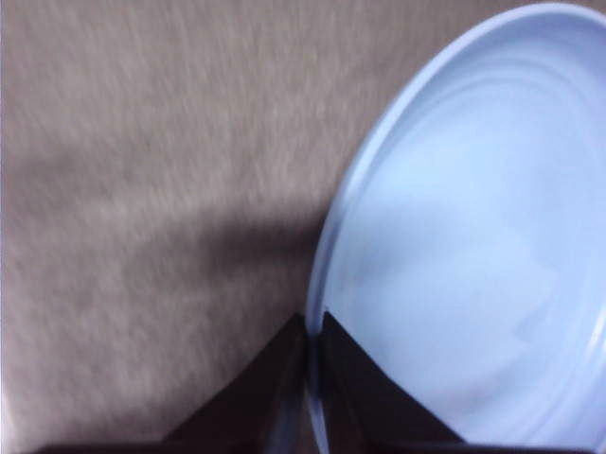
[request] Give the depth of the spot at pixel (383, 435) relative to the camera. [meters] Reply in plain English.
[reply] The spot at pixel (383, 435) sits 0.07 meters from the camera.
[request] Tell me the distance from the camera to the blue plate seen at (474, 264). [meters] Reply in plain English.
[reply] The camera's distance to the blue plate seen at (474, 264) comes out to 0.16 meters.
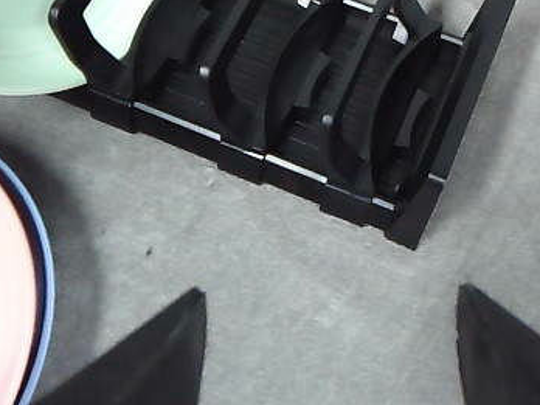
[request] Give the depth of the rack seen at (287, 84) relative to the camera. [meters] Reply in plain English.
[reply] The rack seen at (287, 84) sits 0.35 meters from the camera.
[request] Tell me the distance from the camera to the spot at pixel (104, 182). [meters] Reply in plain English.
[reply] The camera's distance to the spot at pixel (104, 182) comes out to 0.35 meters.
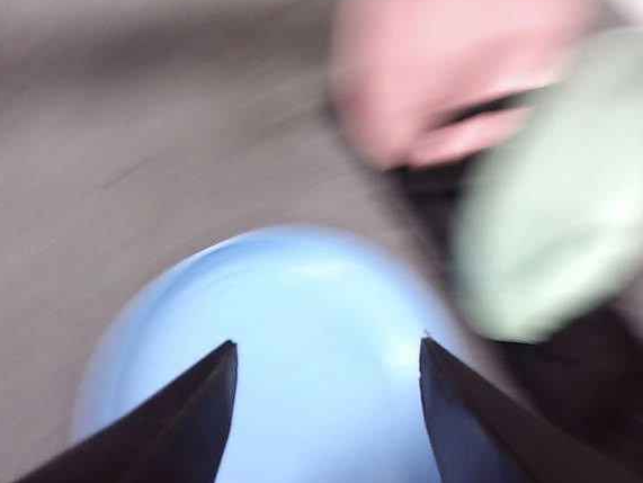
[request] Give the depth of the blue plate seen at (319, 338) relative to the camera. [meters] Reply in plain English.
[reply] The blue plate seen at (319, 338) sits 0.30 meters from the camera.
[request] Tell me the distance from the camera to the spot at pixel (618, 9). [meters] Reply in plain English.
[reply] The camera's distance to the spot at pixel (618, 9) comes out to 0.58 meters.
